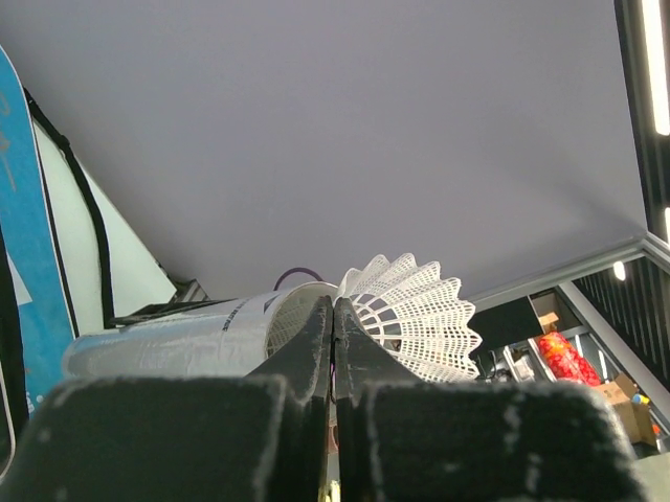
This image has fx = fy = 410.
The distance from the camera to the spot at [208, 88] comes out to 0.73 m.
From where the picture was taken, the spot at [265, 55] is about 0.70 m away.
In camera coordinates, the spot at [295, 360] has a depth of 0.09 m.
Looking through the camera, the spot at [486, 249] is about 0.86 m away.
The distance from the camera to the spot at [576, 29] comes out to 0.66 m.
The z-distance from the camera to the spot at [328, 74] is 0.71 m.
